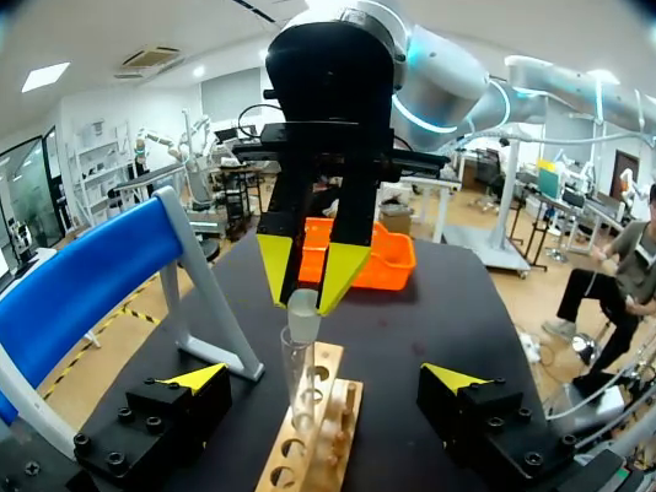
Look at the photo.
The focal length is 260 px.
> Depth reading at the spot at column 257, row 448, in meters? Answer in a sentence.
Looking through the camera, the spot at column 257, row 448 is about 0.23 meters away.
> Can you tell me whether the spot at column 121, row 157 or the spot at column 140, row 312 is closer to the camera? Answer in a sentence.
Of the spot at column 140, row 312 and the spot at column 121, row 157, the one nearer the lens is the spot at column 140, row 312.
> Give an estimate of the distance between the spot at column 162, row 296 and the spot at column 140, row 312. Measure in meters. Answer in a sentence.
Going straight from the spot at column 162, row 296 to the spot at column 140, row 312 covers 0.23 meters.
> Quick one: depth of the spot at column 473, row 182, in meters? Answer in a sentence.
From the viewpoint of this photo, the spot at column 473, row 182 is 4.41 meters away.
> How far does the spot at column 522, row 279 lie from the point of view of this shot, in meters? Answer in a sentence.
Along the camera's viewing axis, the spot at column 522, row 279 is 1.87 meters out.
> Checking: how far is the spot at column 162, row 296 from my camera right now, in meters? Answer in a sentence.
In camera coordinates, the spot at column 162, row 296 has a depth of 1.71 meters.
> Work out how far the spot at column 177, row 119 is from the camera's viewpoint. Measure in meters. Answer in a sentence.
The depth at the spot at column 177, row 119 is 4.61 meters.
